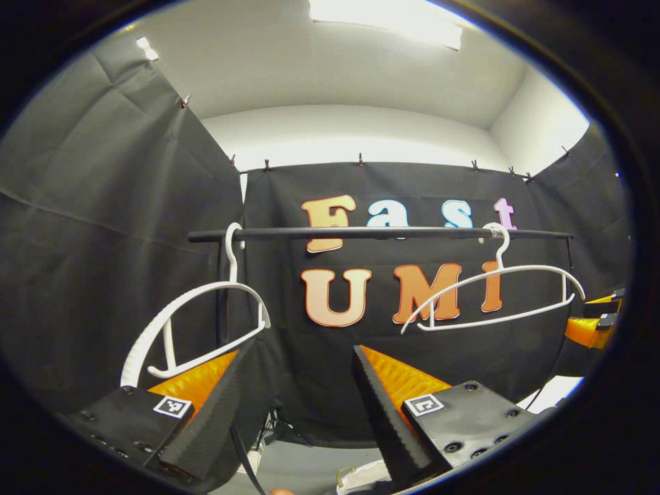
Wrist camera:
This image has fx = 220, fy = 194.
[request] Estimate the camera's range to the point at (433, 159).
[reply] 124.2 cm
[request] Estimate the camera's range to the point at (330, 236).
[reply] 30.2 cm
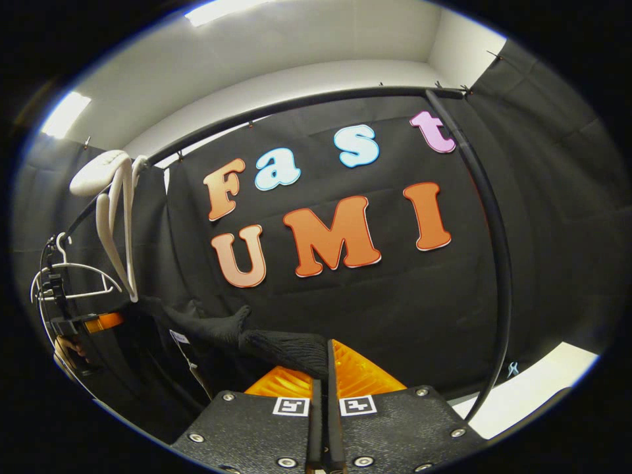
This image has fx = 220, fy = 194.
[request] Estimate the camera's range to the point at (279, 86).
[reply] 169.4 cm
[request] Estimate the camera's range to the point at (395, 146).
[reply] 89.4 cm
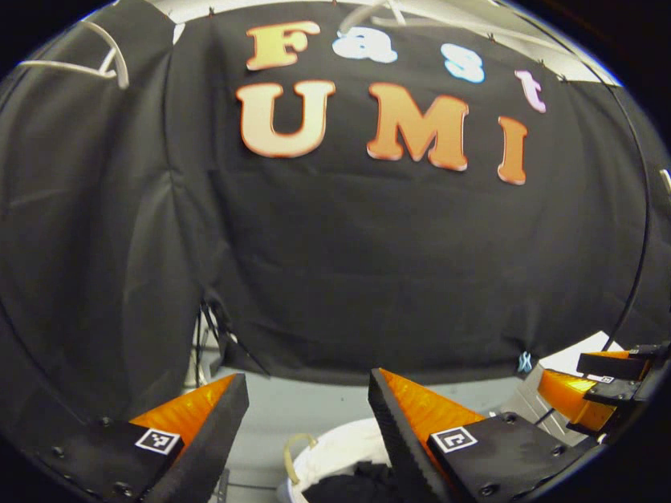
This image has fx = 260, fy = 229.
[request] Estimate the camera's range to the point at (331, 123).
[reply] 66.2 cm
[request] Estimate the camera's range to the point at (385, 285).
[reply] 93.3 cm
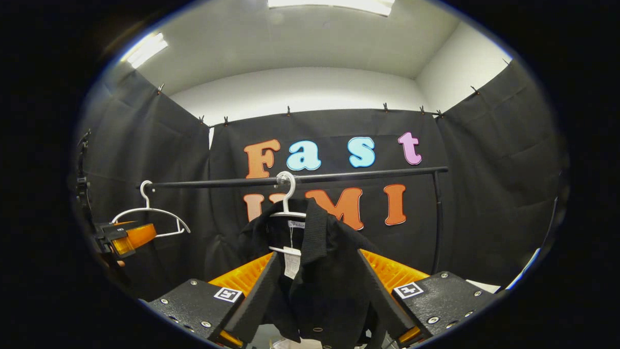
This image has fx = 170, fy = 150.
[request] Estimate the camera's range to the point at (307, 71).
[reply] 231.0 cm
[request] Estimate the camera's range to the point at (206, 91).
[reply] 185.6 cm
